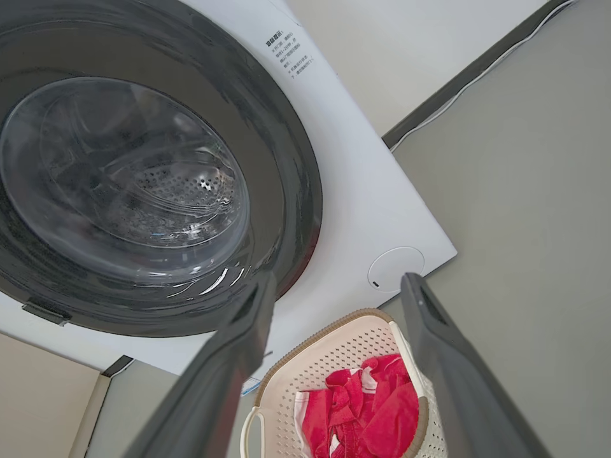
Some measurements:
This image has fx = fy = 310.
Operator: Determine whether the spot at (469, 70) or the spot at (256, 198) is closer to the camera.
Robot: the spot at (256, 198)
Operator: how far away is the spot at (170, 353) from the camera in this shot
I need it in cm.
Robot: roughly 60.1 cm
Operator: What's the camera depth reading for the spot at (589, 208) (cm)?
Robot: roughly 41.7 cm
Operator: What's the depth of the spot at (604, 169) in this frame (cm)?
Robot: roughly 43.4 cm
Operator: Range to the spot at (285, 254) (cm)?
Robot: roughly 45.6 cm
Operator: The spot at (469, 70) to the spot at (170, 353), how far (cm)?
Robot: roughly 99.0 cm
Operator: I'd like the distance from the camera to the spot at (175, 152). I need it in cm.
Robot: roughly 42.8 cm
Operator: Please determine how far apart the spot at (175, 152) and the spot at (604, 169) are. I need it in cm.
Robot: roughly 61.7 cm
